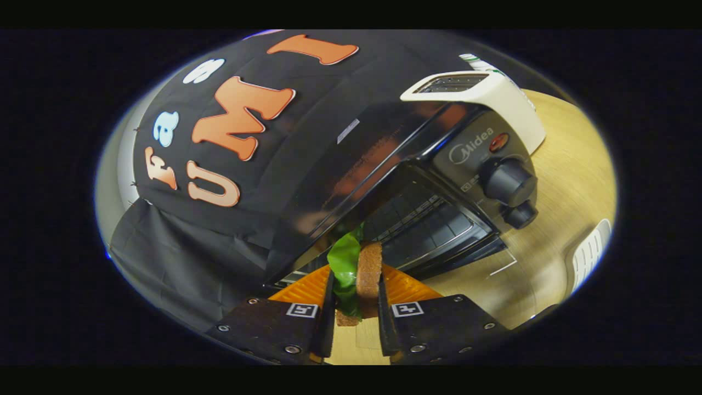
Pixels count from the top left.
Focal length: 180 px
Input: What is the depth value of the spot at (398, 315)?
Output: Depth: 6.3 centimeters.
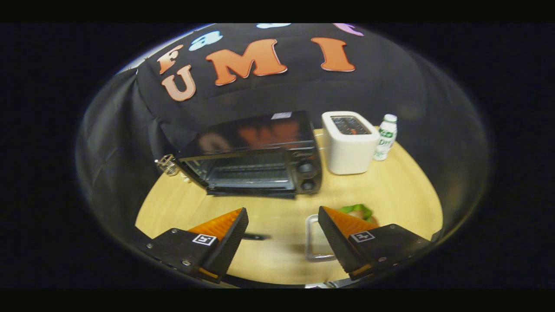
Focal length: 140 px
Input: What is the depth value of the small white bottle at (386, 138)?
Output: Depth: 31.7 centimeters.
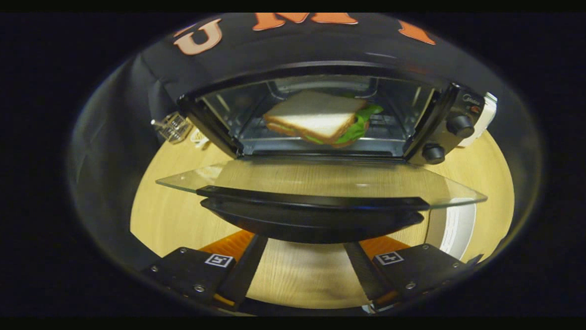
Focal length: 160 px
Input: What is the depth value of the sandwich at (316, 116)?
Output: Depth: 22.0 centimeters.
